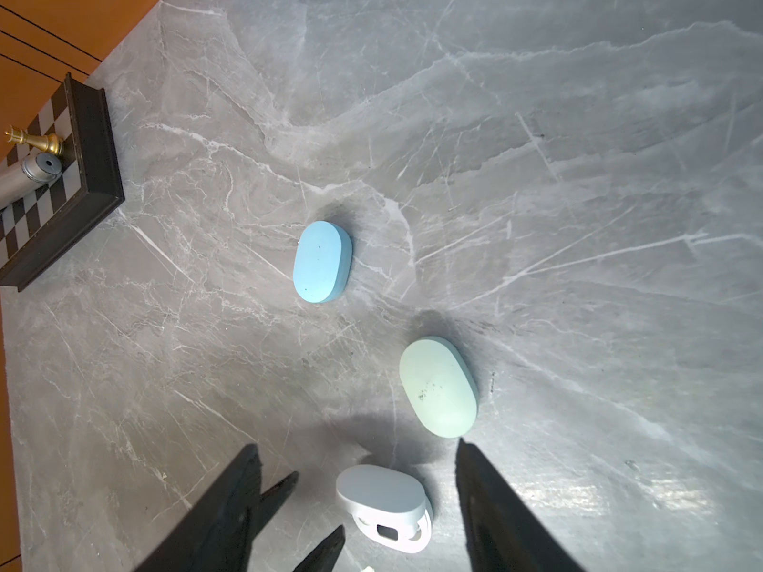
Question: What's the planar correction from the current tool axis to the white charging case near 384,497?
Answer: right 0.6 inches, then down 4.5 inches

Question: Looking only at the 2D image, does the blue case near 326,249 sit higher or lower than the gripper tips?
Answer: higher

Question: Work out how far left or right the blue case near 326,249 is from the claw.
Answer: left 1.0 inches

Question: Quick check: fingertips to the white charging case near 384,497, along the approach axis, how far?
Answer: ~2.4 inches

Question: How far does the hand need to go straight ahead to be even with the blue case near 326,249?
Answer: ~6.4 inches

